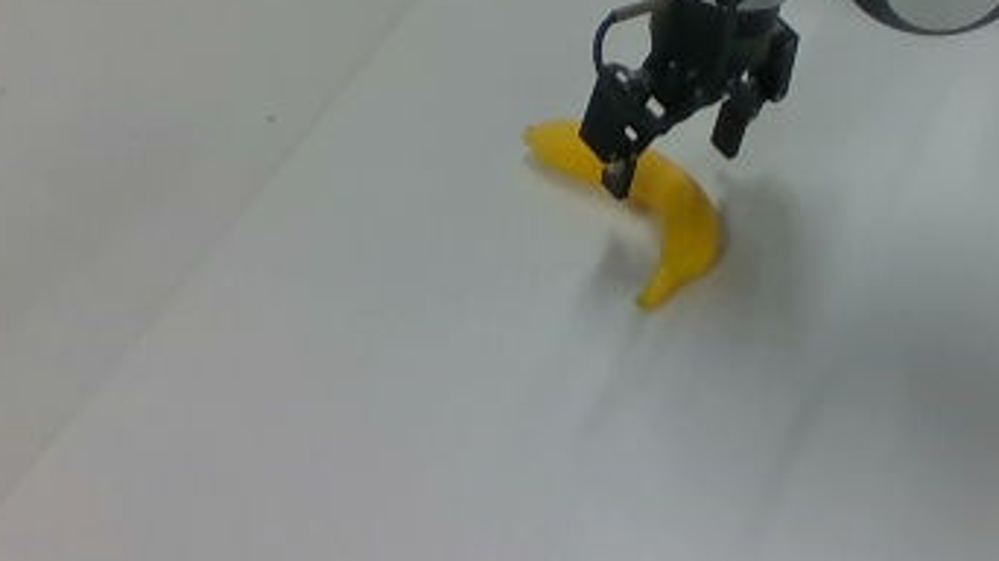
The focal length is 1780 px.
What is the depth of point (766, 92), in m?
1.15
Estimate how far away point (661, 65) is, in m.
1.06
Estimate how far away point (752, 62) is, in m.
1.06
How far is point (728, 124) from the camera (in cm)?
116.6
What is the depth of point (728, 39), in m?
1.04
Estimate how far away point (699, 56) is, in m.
1.05
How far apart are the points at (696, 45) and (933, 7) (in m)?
0.18
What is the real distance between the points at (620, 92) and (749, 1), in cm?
9.8
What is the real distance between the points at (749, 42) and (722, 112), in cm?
12.9
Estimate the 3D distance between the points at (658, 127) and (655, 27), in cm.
6.4
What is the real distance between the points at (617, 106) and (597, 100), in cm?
2.0
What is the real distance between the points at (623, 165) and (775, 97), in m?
0.12
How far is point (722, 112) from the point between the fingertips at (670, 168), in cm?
5.1
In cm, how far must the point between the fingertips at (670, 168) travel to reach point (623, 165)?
5.8
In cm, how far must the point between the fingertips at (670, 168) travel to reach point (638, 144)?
7.0
